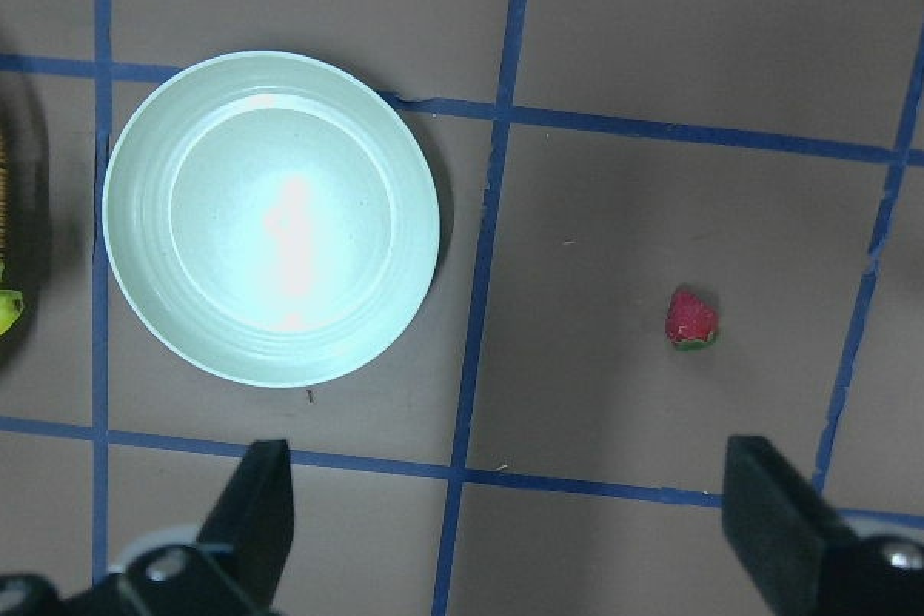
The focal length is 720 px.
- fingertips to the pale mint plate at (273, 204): 0.32 meters
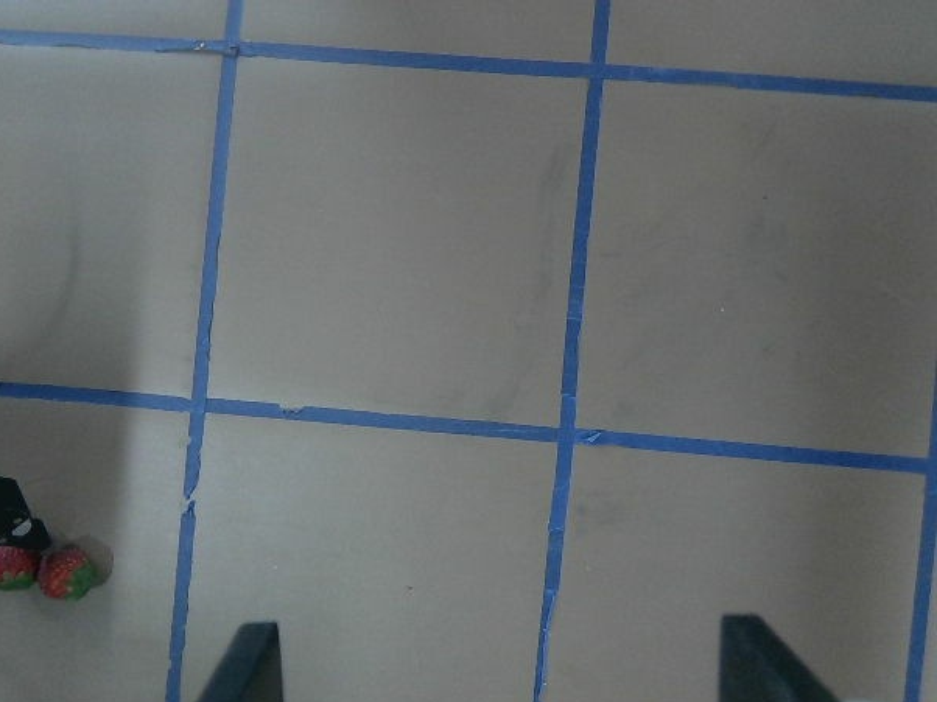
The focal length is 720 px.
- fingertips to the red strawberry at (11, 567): 0.42 meters
